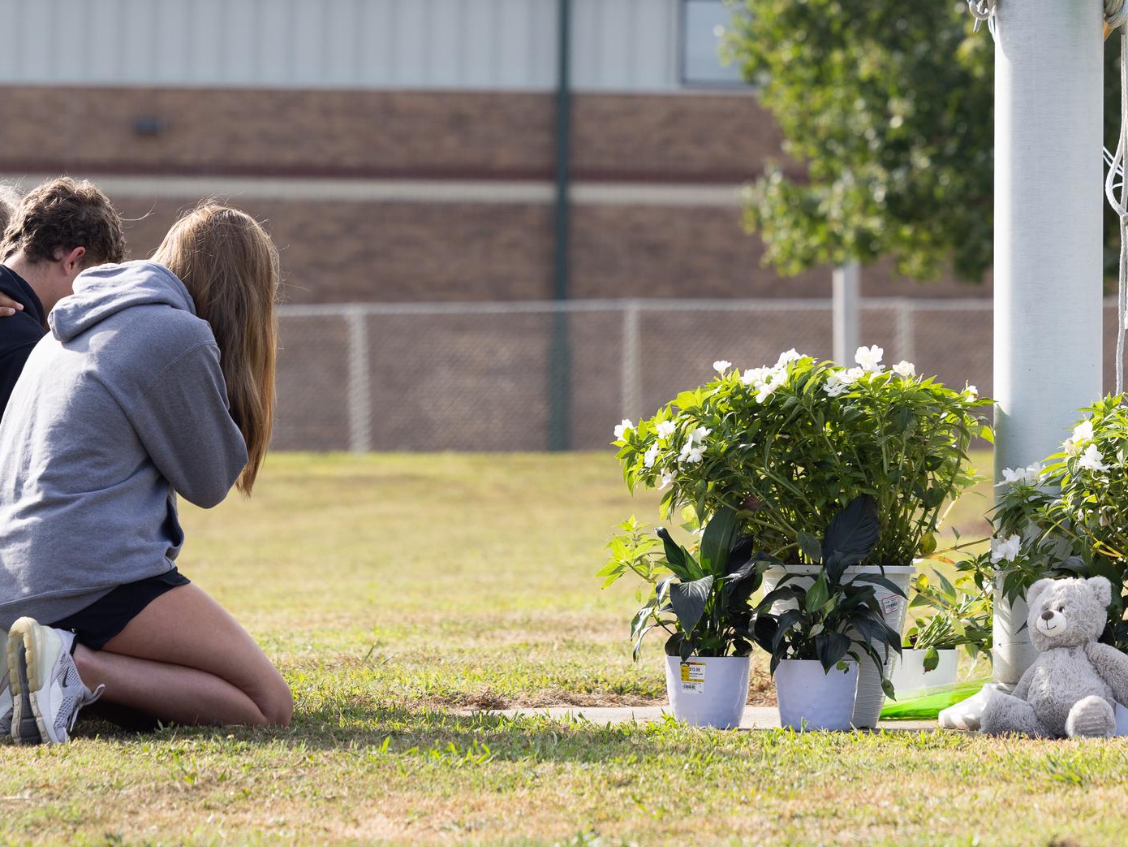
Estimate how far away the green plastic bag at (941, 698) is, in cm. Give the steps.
Opposite edges: (882, 706), (989, 681)
Actual span: about 32.9 cm
Span in the image = sqrt((989 - 882)^2 + (706 - 681)^2) = 110 px
Focal length: about 4190 px
Distance from the camera = focal length * actual span / span in the image = 4190 * 32.9 / 110 = 1253.2 cm
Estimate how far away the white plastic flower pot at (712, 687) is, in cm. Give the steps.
Opposite edges: (666, 691), (747, 691)
Actual span: about 22.8 cm
Span in the image = 747 - 666 = 81 px
Distance from the camera = focal length * actual span / span in the image = 4190 * 22.8 / 81 = 1179.4 cm
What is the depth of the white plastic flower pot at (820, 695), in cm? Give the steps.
Opposite edges: (776, 695), (855, 695)
Actual span: about 22.0 cm
Span in the image = 855 - 776 = 79 px
Distance from the camera = focal length * actual span / span in the image = 4190 * 22.0 / 79 = 1166.8 cm
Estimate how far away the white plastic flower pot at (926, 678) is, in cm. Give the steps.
Opposite edges: (889, 676), (958, 676)
Actual span: about 21.2 cm
Span in the image = 958 - 889 = 69 px
Distance from the camera = focal length * actual span / span in the image = 4190 * 21.2 / 69 = 1287.4 cm
